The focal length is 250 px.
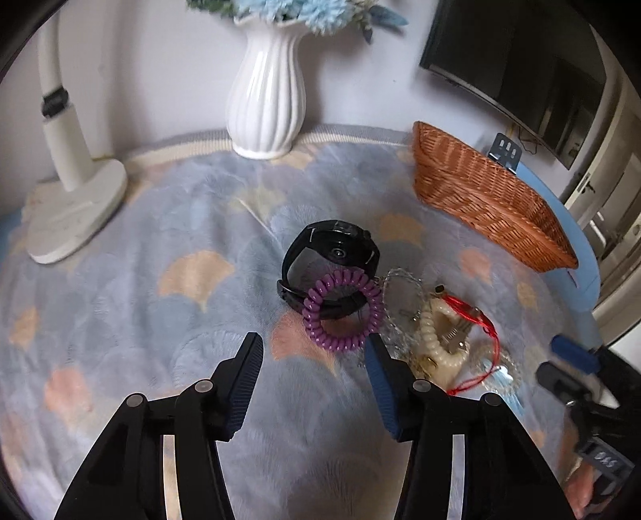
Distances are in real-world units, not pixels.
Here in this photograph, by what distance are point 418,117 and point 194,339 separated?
49.5 centimetres

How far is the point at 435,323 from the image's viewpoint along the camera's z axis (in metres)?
0.174

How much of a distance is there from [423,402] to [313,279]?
0.129 metres

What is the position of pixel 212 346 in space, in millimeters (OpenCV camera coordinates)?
(-64, 46, 141)

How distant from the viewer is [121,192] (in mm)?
191

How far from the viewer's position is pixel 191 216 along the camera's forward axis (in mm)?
199

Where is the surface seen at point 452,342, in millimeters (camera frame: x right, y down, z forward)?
(104, 52, 160)

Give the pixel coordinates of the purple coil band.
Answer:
(343, 310)

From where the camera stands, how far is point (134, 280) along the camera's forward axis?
15.4 centimetres

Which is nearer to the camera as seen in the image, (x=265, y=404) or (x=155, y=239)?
(x=265, y=404)

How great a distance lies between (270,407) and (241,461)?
39mm

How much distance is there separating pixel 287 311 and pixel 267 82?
21.5 centimetres

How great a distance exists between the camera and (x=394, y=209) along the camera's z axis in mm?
254

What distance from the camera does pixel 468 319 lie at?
0.538ft

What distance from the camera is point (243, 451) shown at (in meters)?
0.108

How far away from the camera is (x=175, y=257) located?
17.2cm

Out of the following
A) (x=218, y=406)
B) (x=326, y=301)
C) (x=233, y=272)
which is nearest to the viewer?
(x=218, y=406)

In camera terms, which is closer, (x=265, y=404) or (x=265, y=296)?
(x=265, y=404)
